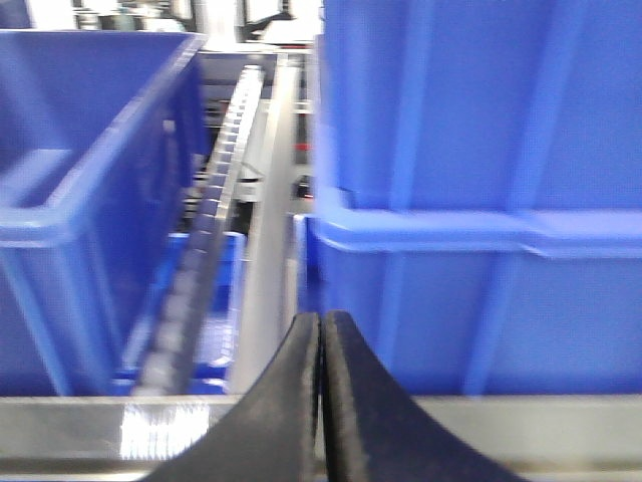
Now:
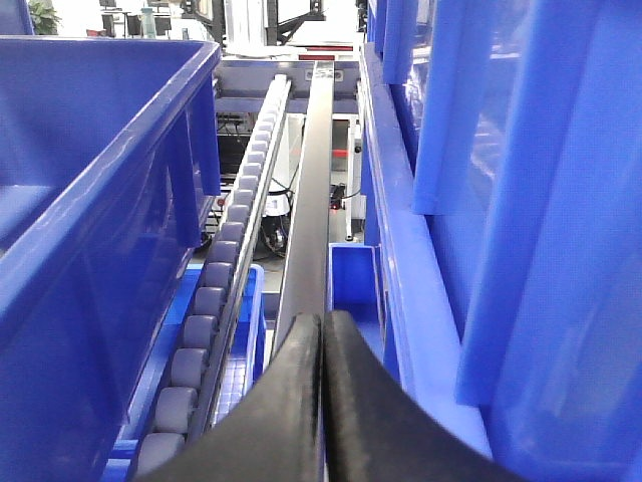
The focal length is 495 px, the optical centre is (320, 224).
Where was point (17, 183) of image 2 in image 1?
[42, 147]
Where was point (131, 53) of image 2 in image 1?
[129, 42]
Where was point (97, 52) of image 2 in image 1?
[102, 42]
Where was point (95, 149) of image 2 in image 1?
[102, 119]
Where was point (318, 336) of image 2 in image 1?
on the gripper
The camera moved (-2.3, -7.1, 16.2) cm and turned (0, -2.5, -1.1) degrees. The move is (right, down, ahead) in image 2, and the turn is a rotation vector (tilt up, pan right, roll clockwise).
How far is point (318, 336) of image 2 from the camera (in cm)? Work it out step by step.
In image 1: it moves with the camera, so can't triangulate
Depth by eye ≈ 10.2 cm
